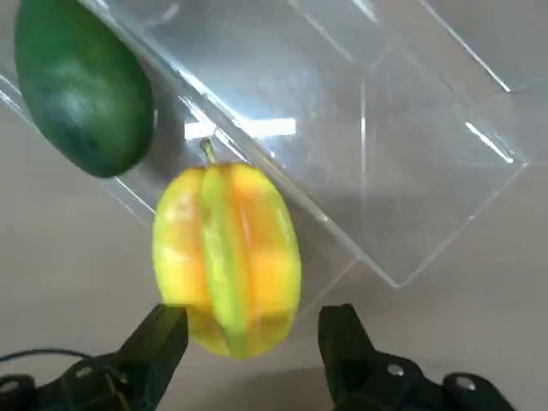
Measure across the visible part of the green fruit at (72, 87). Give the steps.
Real span ≈ 5.6 cm
Edges: (35, 123), (121, 41)
Apparent span = √((121 − 35)² + (123 − 41)²) = 119 px
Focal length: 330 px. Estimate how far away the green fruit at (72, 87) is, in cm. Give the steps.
Depth = focal length × real span / apparent span = 330 × 5.6 / 119 = 15.5 cm
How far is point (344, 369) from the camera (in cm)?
10.0
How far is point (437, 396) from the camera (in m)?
0.086
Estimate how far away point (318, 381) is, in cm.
25.2
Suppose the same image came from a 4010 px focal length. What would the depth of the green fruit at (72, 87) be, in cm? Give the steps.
Depth = focal length × real span / apparent span = 4010 × 5.6 / 119 = 188.7 cm
